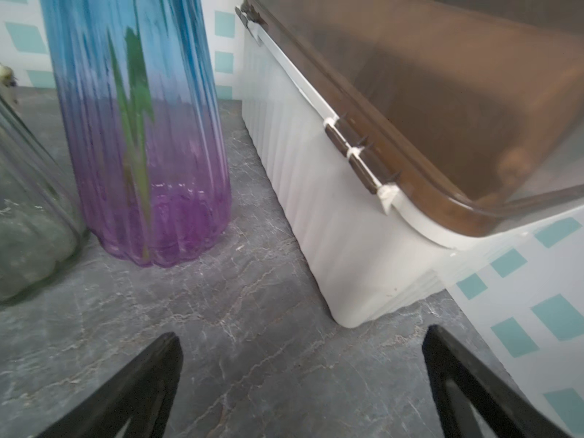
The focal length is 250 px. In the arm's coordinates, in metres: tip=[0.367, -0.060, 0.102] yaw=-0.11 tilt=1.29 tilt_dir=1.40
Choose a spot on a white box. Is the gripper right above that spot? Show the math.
White box: at (332, 227)
Spot straight below the gripper: (266, 408)
Error right in the picture: about 0.028 m
Error up in the picture: about 0.087 m
Picture right, in the arm's axes = (cos(yaw), sin(yaw)) = (cos(-0.11), sin(-0.11)) = (0.994, -0.110)
Picture up, in the arm's axes = (-sin(yaw), cos(yaw)) = (0.110, 0.994)
Move = error right * picture right + error up * picture up = 0.028 * (0.994, -0.110) + 0.087 * (0.110, 0.994) = (0.037, 0.083) m
Goal = tip + move = (0.367, -0.060) + (0.037, 0.083) = (0.404, 0.023) m
Distance to move = sqrt(0.037^2 + 0.083^2) = 0.091 m
Lined up (within 0.02 m)? 0.091 >= 0.02, so no
